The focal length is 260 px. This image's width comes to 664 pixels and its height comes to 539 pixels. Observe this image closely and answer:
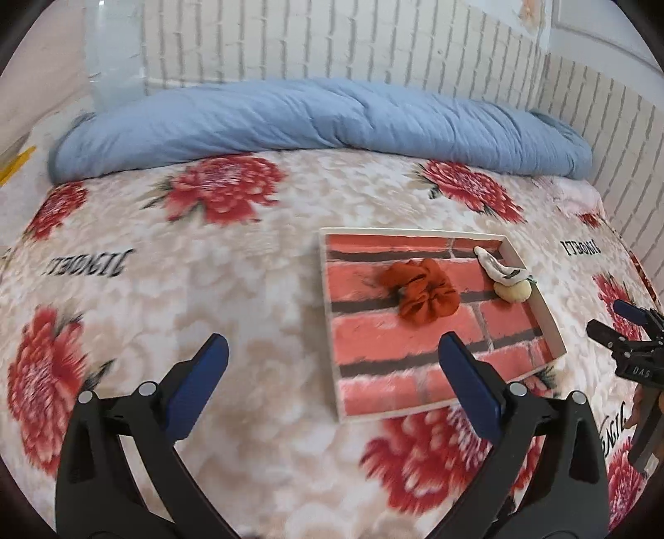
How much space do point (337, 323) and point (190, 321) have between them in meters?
0.17

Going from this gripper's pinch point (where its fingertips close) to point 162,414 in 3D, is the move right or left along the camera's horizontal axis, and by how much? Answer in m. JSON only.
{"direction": "left", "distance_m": 0.052}

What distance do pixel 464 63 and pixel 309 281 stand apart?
114.5cm

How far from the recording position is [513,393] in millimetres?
60

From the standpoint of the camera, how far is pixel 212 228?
0.37 m

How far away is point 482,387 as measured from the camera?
69mm

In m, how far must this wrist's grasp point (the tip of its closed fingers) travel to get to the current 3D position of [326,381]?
0.14

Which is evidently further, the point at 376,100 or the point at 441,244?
the point at 376,100

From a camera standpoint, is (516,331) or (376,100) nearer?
(516,331)

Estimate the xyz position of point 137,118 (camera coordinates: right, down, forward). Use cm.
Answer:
(-51.9, -39.0, 45.3)

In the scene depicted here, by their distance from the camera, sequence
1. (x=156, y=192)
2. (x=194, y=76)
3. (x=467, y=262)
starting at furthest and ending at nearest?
(x=194, y=76), (x=156, y=192), (x=467, y=262)

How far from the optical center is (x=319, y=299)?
305 millimetres

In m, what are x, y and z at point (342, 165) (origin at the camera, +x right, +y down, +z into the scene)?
(0.023, -0.219, 0.540)

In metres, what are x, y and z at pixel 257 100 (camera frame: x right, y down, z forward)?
(-0.182, -0.398, 0.514)

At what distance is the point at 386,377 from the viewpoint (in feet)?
0.80

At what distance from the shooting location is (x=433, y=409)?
218 millimetres

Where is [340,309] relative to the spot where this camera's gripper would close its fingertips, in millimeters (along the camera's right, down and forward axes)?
(10, 18, 163)

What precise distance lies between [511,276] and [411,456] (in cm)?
27.5

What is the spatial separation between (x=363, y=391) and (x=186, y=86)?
3.631 feet

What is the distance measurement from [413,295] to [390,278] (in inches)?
1.42

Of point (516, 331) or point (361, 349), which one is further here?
point (516, 331)

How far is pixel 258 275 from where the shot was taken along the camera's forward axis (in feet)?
1.05

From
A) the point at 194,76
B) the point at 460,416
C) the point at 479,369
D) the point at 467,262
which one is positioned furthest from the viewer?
the point at 194,76

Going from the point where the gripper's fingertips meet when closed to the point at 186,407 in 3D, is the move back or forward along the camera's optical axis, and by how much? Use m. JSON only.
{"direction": "back", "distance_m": 0.064}

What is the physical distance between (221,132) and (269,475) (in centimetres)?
63.1

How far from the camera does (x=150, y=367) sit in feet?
0.70

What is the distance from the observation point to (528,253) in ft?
1.27
